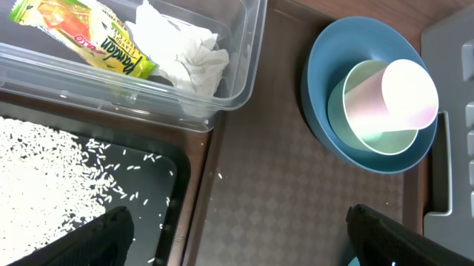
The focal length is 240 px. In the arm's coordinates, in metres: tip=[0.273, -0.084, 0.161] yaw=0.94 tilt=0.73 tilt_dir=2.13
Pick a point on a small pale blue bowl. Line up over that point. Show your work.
Small pale blue bowl: pixel (358, 40)
Where the gripper would land: (187, 196)
Error right in the image ≈ 0.221 m
Error up in the image ≈ 0.212 m
Image right, in the arm's axes = (cos(yaw), sin(yaw)) = (cos(0.94), sin(0.94)) = (0.590, 0.808)
Image up, in the arm's axes = (-sin(yaw), cos(yaw)) = (-0.808, 0.590)
Move = error right × image right + error up × image up = 0.221 × (0.590, 0.808) + 0.212 × (-0.808, 0.590) = (-0.041, 0.304) m
New position = tip + move = (0.273, -0.084) + (-0.041, 0.304) = (0.232, 0.220) m
Distance to move = √((-0.041)² + 0.304²) = 0.307 m
Lined up already (within 0.02 m)? 0.307 ≥ 0.02, so no
